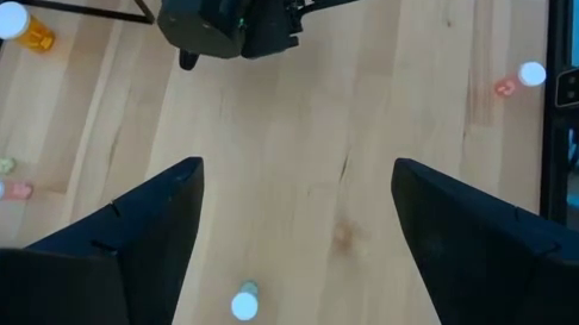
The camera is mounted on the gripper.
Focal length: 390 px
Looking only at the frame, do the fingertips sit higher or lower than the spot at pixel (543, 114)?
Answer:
Lower.
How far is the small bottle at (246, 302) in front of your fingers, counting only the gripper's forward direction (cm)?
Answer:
Approx. 20.0 cm.
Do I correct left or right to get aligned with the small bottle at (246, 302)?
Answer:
Left.
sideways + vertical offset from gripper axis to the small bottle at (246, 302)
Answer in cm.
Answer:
Left: 2.5 cm and down: 25.2 cm.
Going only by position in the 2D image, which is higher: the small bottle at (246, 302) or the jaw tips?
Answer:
The jaw tips.
